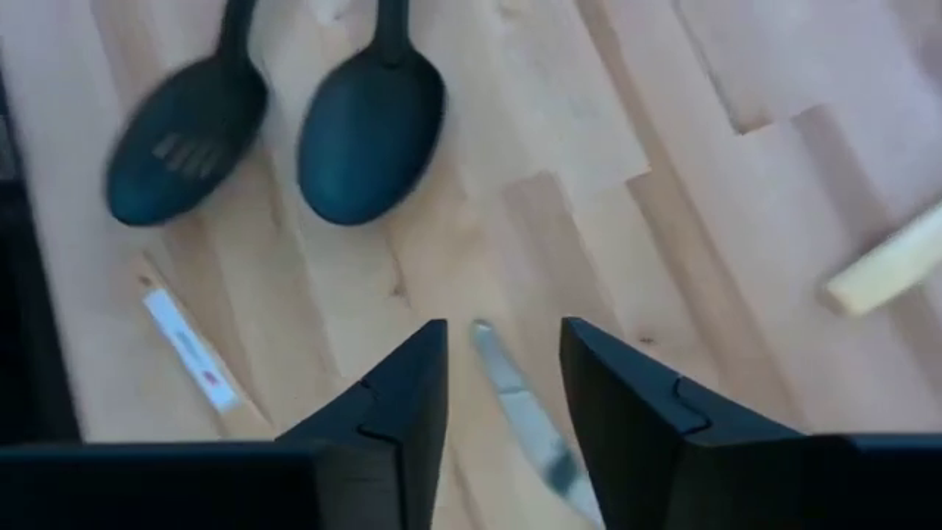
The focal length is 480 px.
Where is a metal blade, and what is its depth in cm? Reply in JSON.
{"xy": [518, 398], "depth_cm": 22.4}
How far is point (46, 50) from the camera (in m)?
0.28
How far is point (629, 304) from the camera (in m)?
0.22
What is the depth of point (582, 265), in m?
0.23
